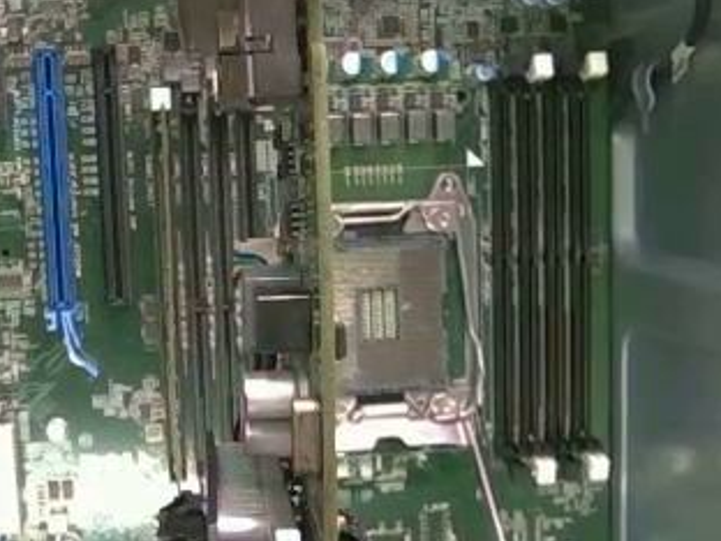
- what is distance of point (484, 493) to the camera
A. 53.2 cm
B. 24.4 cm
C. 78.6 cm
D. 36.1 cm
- D. 36.1 cm
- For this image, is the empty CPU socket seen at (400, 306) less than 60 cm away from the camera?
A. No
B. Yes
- B. Yes
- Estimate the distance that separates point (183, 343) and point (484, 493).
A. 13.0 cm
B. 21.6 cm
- A. 13.0 cm
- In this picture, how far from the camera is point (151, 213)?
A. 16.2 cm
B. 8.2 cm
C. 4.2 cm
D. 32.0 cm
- D. 32.0 cm
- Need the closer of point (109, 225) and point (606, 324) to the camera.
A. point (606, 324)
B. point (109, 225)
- B. point (109, 225)
